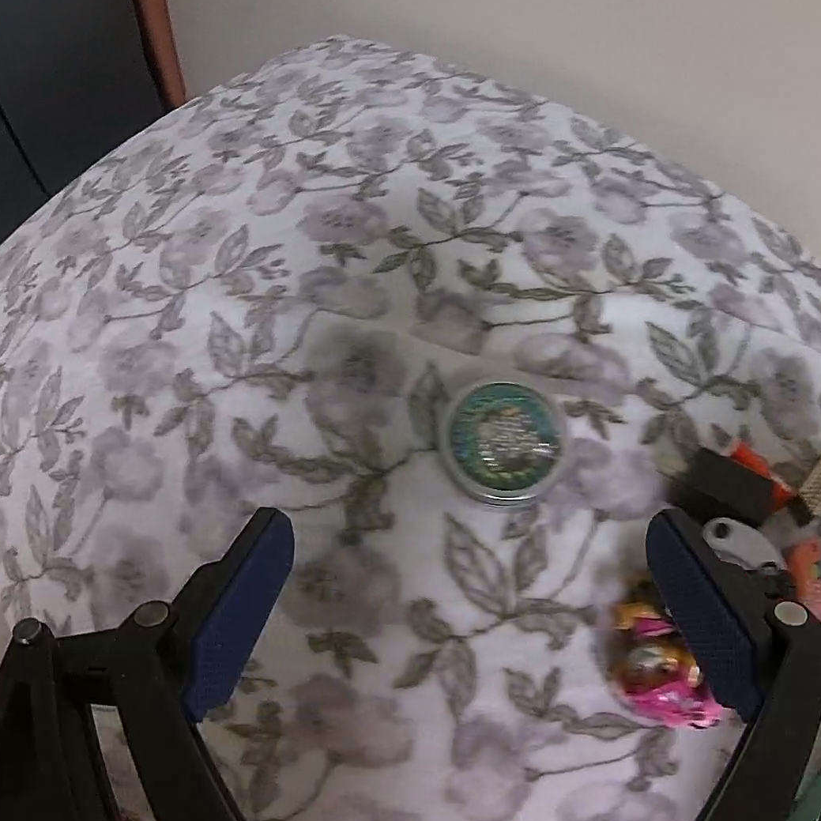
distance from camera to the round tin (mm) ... 251
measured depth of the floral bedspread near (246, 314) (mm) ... 316
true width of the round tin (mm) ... 65
